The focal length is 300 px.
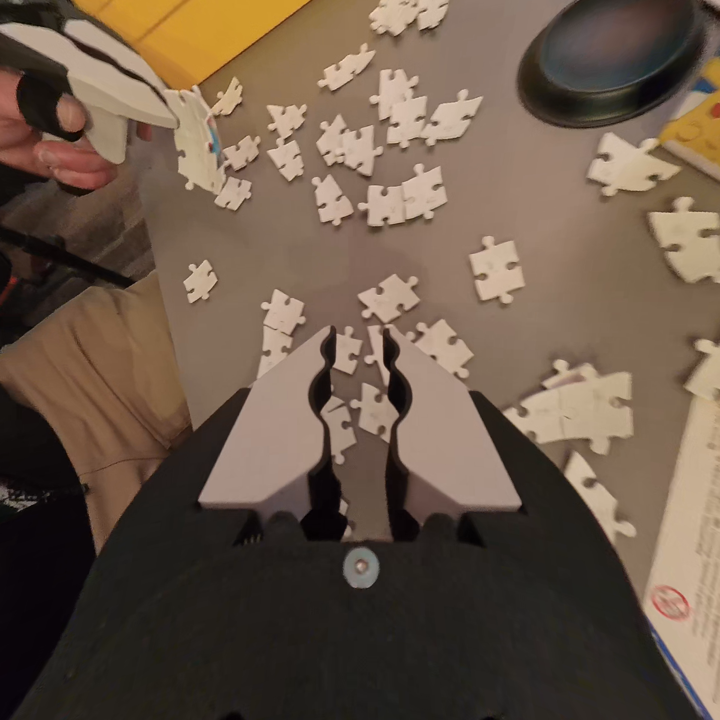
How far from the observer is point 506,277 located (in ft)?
0.573

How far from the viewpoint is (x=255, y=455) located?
0.239ft

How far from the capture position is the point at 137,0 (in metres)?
0.243

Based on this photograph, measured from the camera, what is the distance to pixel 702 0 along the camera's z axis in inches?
6.59

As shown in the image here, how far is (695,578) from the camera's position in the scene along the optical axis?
5.04 inches

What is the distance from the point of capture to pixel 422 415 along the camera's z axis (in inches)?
3.33

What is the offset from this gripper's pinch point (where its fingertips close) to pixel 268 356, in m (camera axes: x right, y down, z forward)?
(-0.068, 0.012, 0.070)

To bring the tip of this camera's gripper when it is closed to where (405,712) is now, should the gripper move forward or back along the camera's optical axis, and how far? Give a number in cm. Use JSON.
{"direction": "back", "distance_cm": 11.6}

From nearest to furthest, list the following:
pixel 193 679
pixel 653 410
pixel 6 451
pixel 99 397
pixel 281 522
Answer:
pixel 193 679 → pixel 281 522 → pixel 653 410 → pixel 6 451 → pixel 99 397

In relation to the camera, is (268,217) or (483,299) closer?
(483,299)

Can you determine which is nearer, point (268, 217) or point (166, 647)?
point (166, 647)

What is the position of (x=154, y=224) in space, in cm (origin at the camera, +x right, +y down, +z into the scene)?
(-20.0, -13.2, 29.4)

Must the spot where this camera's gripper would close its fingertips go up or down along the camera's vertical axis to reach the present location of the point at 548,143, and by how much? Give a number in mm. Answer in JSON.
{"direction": "up", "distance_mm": 116}

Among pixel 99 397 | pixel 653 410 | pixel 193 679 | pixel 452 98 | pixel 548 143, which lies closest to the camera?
pixel 193 679

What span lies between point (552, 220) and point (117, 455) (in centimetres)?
41.3

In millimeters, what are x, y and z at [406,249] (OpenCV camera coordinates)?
(31, -73, 201)

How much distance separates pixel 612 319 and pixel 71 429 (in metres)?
0.444

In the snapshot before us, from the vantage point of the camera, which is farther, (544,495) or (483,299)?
(483,299)

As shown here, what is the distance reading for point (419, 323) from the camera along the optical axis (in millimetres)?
189

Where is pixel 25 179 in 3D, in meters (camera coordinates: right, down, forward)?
(-0.293, -0.158, 0.264)

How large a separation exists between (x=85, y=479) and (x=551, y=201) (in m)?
0.426

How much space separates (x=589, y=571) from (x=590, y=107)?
233 millimetres

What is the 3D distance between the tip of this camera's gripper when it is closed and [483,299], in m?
0.078

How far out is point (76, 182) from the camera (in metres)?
0.258

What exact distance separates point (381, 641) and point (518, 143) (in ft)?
0.812

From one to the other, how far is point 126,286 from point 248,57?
64.7cm

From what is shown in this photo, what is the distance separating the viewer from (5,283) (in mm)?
1127
